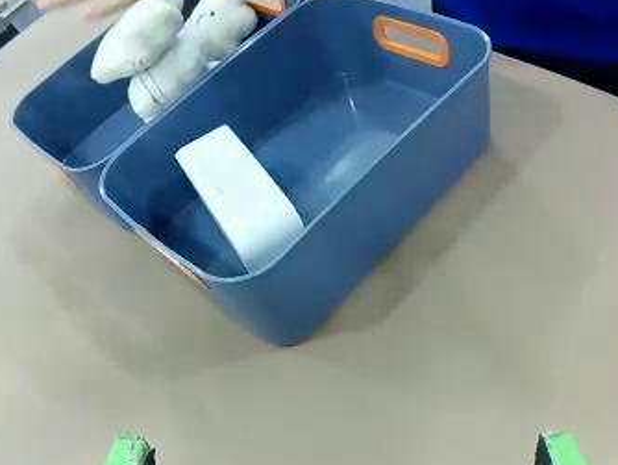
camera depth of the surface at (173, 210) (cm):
58
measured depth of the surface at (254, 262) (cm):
45
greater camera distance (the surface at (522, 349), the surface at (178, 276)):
surface at (178, 276)
